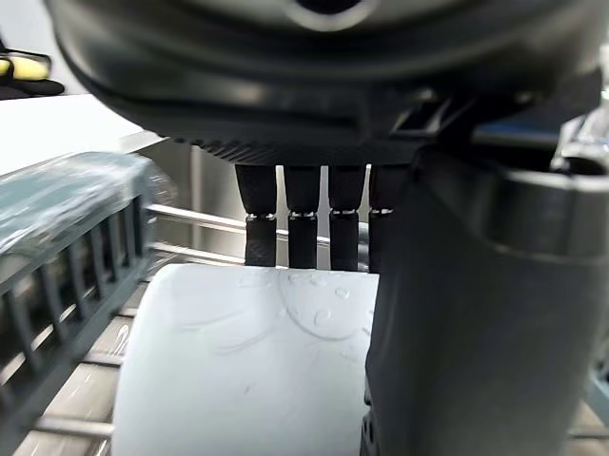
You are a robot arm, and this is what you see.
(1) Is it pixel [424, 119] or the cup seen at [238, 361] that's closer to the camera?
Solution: pixel [424, 119]
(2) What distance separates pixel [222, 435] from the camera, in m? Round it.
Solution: 0.06 m
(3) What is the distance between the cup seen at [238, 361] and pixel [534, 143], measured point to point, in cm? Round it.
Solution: 8 cm
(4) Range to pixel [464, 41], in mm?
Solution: 40 mm
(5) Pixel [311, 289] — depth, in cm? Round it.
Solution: 9 cm
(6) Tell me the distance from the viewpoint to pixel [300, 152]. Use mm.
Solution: 70 mm
